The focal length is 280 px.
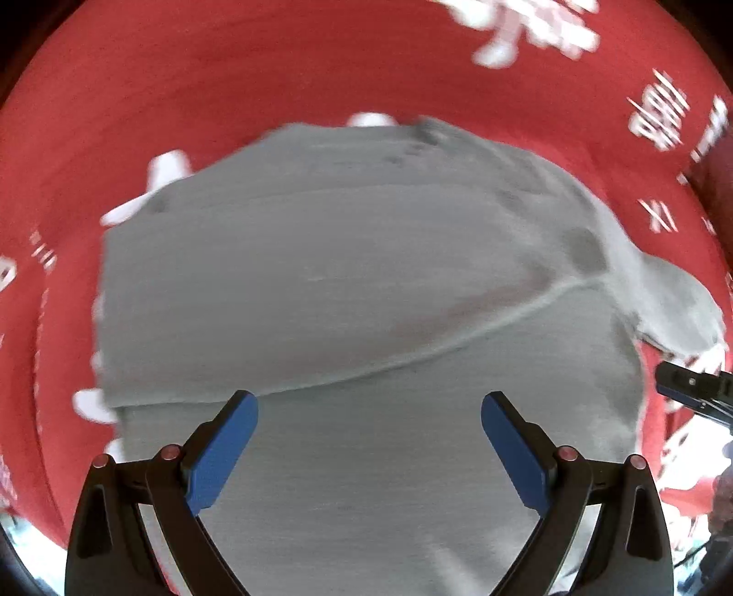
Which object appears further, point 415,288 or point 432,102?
point 432,102

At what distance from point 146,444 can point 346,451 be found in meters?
0.140

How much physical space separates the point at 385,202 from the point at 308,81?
130 millimetres

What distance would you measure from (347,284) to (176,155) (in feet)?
0.719

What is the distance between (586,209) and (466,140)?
0.458 feet

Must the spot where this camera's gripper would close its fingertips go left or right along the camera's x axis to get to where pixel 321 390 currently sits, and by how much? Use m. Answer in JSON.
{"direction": "left", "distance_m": 0.026}

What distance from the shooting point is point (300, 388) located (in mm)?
151

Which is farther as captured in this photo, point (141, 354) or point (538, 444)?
point (141, 354)

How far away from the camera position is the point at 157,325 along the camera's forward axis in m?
0.154

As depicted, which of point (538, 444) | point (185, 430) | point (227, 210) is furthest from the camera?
point (227, 210)

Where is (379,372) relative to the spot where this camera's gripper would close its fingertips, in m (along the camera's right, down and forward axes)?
(0.006, 0.000, 0.025)

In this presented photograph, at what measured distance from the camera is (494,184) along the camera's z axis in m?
0.205

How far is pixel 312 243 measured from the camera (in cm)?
17.7

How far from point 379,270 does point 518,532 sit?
0.674 ft

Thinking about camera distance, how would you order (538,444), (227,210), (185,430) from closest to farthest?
(538,444), (185,430), (227,210)

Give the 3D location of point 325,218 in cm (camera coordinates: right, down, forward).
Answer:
(-2.9, -6.3, 18.4)

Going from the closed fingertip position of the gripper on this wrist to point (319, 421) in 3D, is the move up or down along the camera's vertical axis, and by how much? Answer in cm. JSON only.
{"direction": "down", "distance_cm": 2.6}

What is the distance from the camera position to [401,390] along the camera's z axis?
0.153 m

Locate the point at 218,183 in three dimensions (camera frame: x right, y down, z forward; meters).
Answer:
(-0.123, -0.104, 0.190)

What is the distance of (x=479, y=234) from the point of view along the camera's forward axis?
18.7cm

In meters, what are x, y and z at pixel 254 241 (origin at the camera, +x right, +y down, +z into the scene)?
(-0.077, -0.047, 0.175)

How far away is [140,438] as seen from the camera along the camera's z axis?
0.436 ft

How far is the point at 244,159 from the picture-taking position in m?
0.198

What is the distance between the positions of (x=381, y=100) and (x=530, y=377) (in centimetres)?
25.8

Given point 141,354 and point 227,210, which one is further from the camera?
point 227,210

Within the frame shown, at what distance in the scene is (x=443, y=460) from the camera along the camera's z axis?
14.2 cm

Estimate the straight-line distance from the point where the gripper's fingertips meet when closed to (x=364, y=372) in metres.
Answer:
0.025
